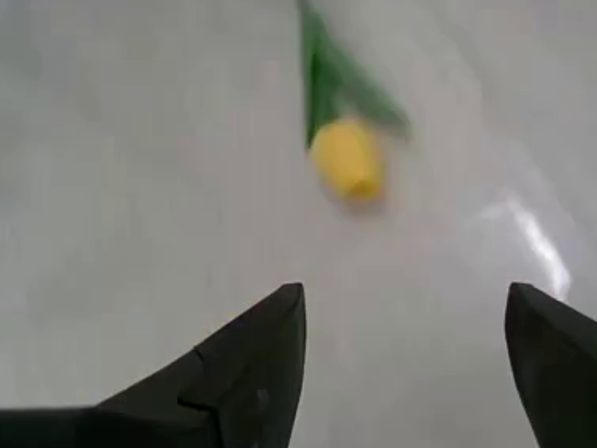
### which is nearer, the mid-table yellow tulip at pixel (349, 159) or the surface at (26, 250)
mid-table yellow tulip at pixel (349, 159)

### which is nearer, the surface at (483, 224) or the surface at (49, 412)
surface at (49, 412)

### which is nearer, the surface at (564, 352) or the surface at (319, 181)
surface at (564, 352)

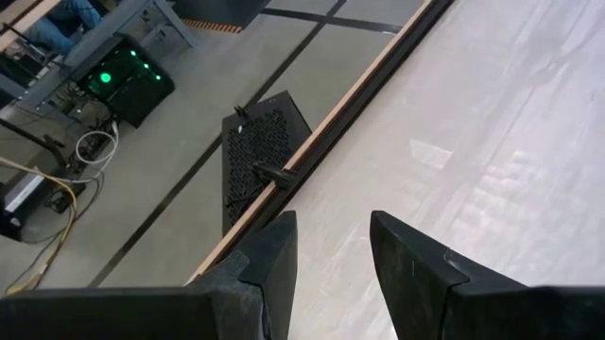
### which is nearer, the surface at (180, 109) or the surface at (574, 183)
surface at (574, 183)

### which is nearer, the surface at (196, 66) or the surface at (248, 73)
surface at (248, 73)

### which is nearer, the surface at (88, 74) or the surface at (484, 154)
surface at (484, 154)

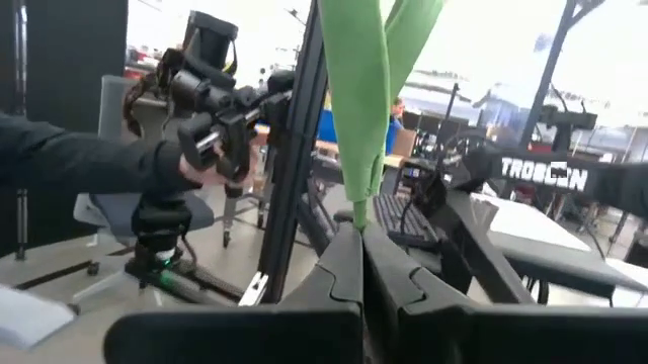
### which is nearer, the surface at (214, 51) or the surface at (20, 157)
surface at (214, 51)

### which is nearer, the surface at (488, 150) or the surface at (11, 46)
surface at (488, 150)

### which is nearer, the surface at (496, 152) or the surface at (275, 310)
surface at (275, 310)

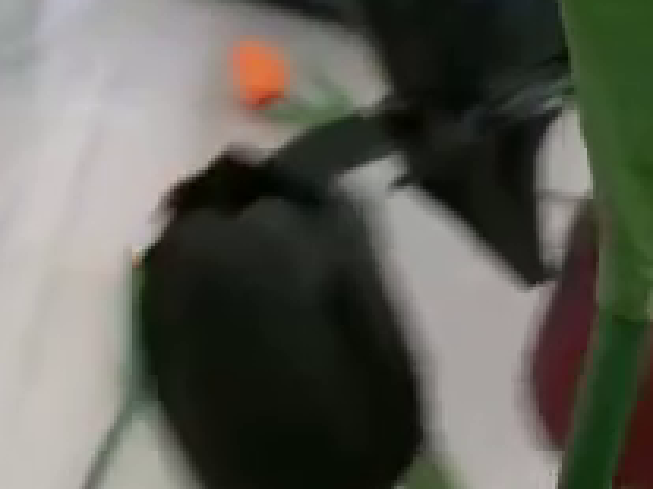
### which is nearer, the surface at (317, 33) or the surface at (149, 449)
surface at (149, 449)

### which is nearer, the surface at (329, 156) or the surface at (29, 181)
surface at (329, 156)

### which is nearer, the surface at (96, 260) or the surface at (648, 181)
surface at (648, 181)

